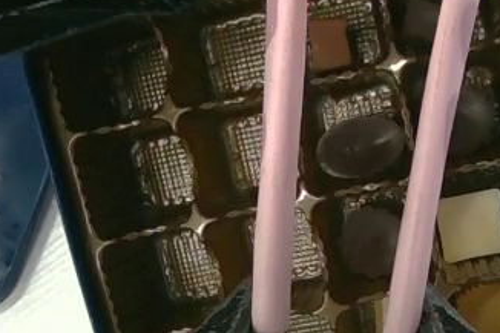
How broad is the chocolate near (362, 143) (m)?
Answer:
About 0.022 m.
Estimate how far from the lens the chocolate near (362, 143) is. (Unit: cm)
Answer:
About 23.3 cm.
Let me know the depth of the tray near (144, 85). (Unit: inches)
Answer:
About 9.6 in.
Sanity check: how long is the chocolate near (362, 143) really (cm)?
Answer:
About 3.1 cm.
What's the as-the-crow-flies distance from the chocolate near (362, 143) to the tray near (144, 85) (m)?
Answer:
About 0.083 m.
